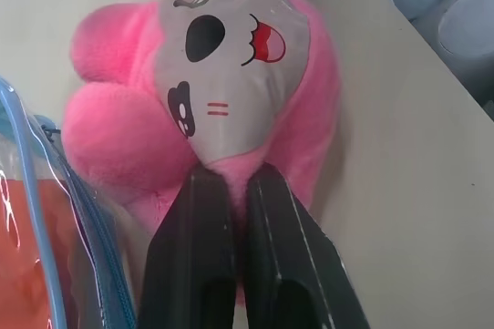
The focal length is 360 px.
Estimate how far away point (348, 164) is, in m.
0.13
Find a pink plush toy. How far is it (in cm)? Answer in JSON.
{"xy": [220, 77], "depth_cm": 9.0}
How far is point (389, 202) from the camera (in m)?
0.13
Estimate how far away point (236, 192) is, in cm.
7.9
